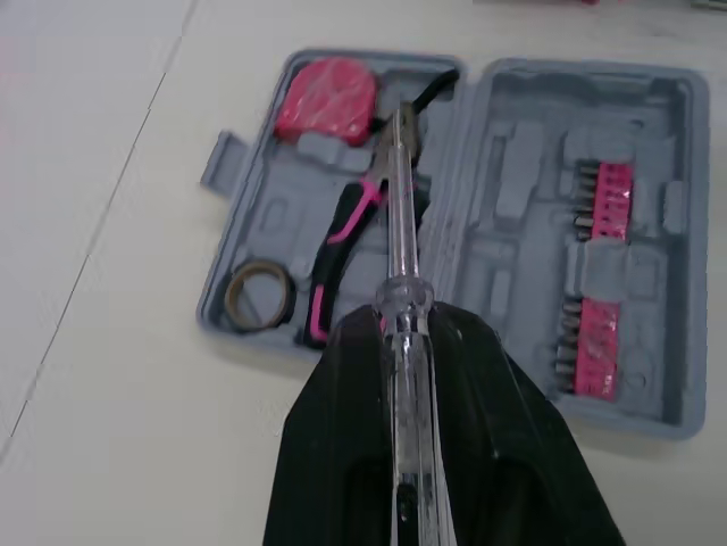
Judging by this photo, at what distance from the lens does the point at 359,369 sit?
7.1 centimetres

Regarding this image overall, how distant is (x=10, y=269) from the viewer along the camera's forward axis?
0.303 meters

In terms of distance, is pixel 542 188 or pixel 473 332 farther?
pixel 542 188

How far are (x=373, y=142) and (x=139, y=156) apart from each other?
16.9cm

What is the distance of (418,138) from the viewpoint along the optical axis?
0.267 meters

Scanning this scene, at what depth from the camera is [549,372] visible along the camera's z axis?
208 mm

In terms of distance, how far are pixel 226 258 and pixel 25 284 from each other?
0.155 m

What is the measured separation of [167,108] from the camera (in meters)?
0.322

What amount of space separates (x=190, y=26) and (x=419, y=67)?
198mm

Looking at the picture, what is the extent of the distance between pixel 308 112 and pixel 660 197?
20.1 centimetres

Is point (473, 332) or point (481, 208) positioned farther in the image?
point (481, 208)

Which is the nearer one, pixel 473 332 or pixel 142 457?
pixel 473 332

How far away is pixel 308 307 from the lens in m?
0.237

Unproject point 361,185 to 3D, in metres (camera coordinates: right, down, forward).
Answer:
(-0.002, -0.050, 0.252)

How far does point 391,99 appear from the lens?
28.3cm

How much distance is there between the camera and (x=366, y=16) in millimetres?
315

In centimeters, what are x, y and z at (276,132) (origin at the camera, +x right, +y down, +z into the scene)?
(-5.6, -8.8, 27.8)

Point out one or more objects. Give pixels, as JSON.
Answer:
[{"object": "clear-handled screwdriver", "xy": [397, 273]}]
